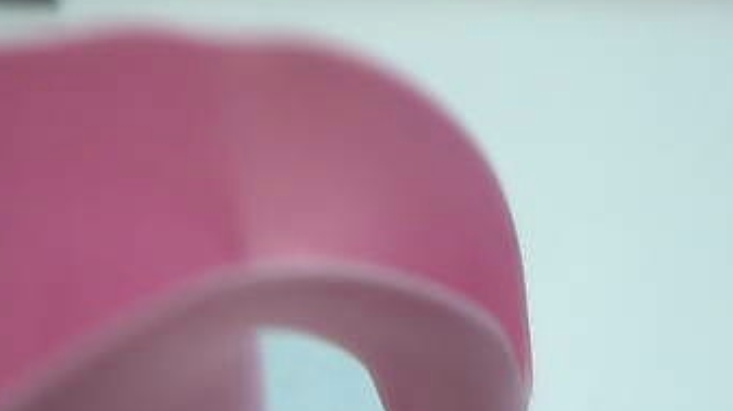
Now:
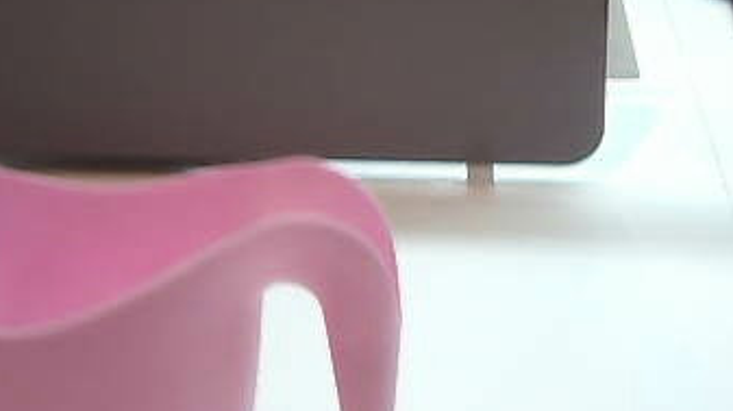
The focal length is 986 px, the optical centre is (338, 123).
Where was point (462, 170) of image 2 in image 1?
out of view
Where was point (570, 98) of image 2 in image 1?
out of view
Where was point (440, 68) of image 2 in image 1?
out of view
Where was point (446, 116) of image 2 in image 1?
out of view
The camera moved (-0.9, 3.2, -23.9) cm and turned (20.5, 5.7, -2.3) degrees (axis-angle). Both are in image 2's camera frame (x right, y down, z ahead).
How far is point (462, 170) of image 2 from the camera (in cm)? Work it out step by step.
Same point in image 1: out of view, so can't triangulate
Depth by eye: about 89.5 cm
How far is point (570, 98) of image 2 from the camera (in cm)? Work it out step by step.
Same point in image 1: out of view, so can't triangulate
Depth by eye: about 81.1 cm
